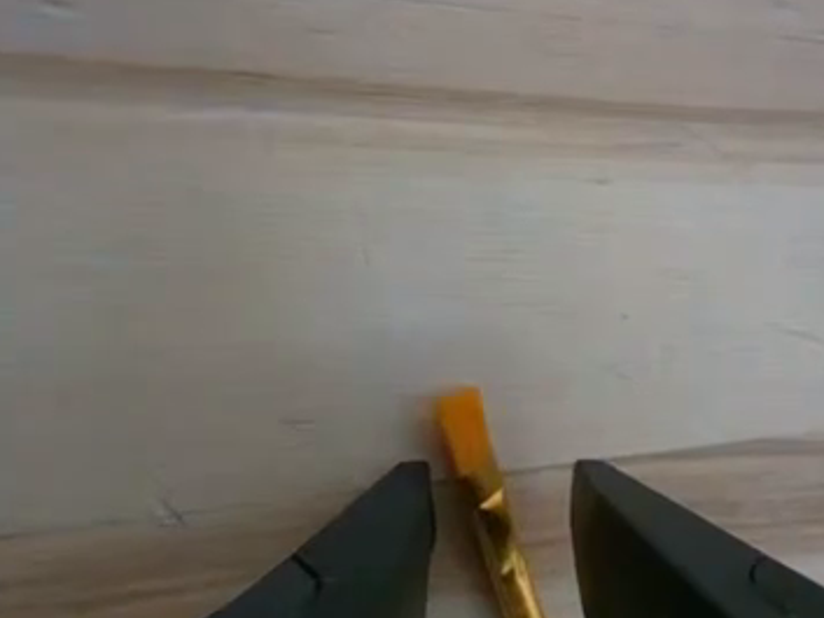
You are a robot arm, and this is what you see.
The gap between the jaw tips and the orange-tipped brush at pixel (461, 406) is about 0.6 in.
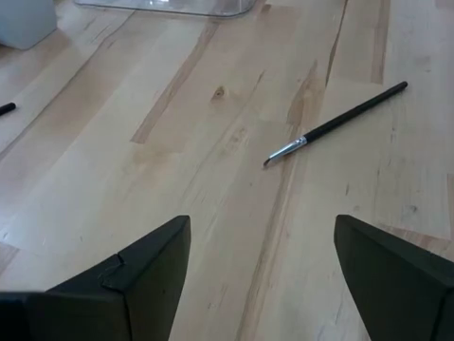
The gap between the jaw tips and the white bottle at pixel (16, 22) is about 13.0 in.
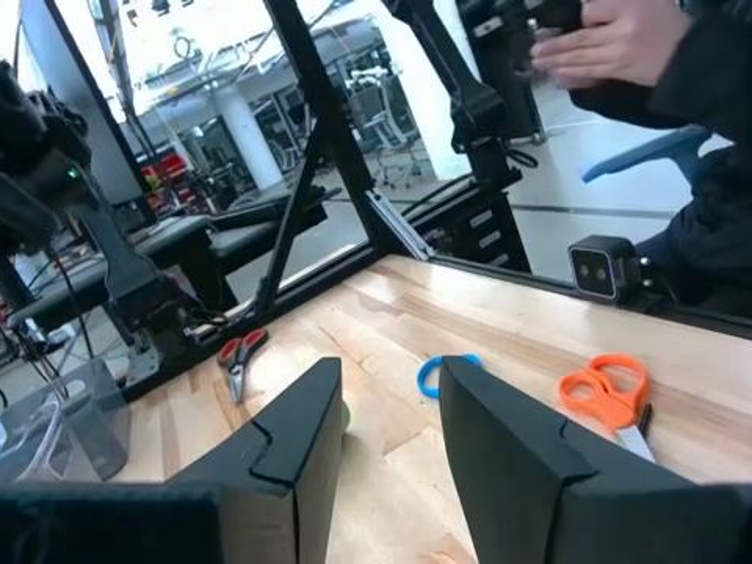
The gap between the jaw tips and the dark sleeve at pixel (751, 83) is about 16.9 in.
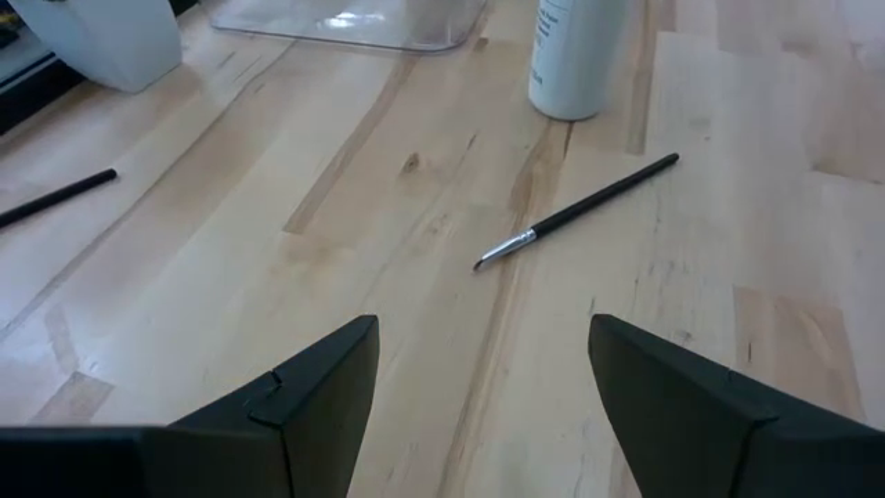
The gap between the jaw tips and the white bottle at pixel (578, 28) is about 7.6 in.
